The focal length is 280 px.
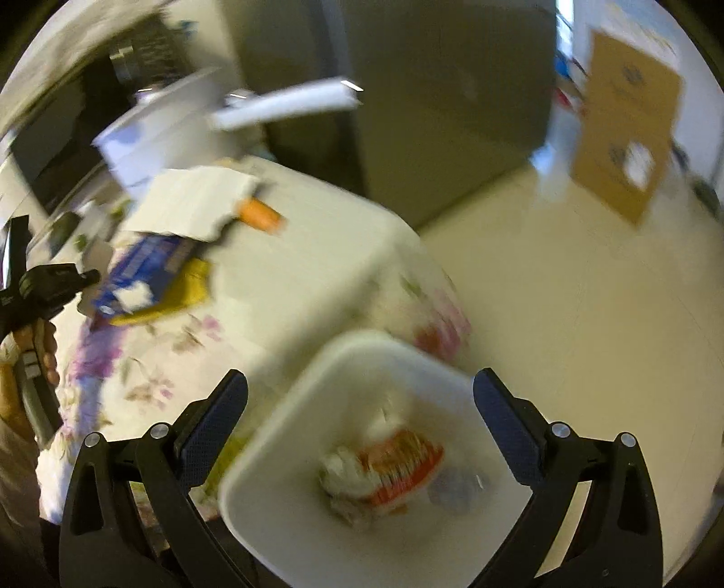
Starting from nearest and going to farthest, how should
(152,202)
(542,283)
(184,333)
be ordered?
1. (184,333)
2. (152,202)
3. (542,283)

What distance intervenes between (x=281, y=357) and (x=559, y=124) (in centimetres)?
171.6

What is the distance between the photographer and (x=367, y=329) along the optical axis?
10.31 inches

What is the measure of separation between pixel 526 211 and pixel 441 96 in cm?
43.3

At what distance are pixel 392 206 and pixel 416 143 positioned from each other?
0.431ft

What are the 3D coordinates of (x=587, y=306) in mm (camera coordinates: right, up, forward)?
(506, -25, 476)

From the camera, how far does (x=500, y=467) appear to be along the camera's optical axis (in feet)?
0.764

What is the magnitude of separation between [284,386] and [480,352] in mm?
384

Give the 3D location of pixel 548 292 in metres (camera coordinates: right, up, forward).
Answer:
(0.409, 0.006, 0.513)

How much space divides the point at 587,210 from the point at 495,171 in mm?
348

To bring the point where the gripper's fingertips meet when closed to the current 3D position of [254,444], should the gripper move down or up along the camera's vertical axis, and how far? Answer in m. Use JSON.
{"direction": "down", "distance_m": 0.085}

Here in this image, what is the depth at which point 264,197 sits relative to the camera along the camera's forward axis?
12.01 inches

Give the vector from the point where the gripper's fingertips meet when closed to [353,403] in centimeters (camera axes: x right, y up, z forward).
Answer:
(-1.0, -8.6, 17.2)

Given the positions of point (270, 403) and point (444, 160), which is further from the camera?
point (444, 160)

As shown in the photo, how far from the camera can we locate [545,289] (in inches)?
20.45

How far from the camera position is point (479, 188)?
0.728 metres

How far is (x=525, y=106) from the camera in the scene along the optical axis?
0.540 metres

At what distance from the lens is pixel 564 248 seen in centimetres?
57.1

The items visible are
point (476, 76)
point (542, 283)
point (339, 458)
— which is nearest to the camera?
point (339, 458)

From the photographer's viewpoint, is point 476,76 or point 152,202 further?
point 476,76

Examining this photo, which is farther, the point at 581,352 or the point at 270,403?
the point at 581,352

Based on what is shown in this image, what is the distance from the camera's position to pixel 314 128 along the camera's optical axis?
445mm

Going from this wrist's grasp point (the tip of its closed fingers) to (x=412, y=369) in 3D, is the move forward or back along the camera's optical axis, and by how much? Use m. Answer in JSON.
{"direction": "forward", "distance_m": 0.095}

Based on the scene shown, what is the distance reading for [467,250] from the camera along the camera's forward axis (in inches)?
23.88

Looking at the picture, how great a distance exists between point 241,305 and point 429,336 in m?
0.200

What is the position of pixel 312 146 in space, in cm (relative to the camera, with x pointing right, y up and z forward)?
(-9.9, 29.8, 49.7)

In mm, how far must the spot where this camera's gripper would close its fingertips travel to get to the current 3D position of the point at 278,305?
106
